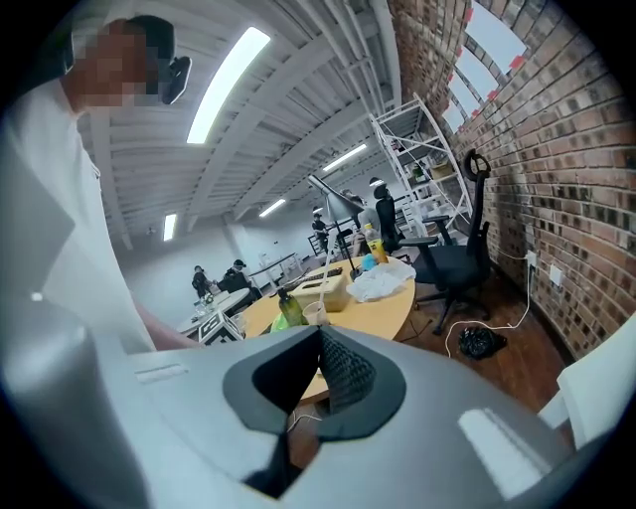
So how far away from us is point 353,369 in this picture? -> 6.2 cm.
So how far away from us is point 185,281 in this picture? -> 328.8 cm.
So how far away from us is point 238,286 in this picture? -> 267.4 cm.
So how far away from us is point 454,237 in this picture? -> 173.6 cm.
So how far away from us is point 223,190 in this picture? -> 328.9 cm.
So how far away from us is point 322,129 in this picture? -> 260.4 cm.
